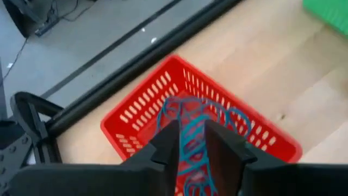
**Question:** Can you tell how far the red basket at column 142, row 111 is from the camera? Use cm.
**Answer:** approx. 21.1 cm

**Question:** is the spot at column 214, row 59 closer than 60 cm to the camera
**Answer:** yes

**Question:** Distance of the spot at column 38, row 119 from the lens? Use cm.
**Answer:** approx. 25.0 cm

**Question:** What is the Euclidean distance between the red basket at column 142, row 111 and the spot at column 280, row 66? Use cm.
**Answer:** approx. 18.2 cm

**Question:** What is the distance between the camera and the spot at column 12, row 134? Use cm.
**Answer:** approx. 129.7 cm

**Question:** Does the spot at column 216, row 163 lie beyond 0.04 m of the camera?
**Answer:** yes

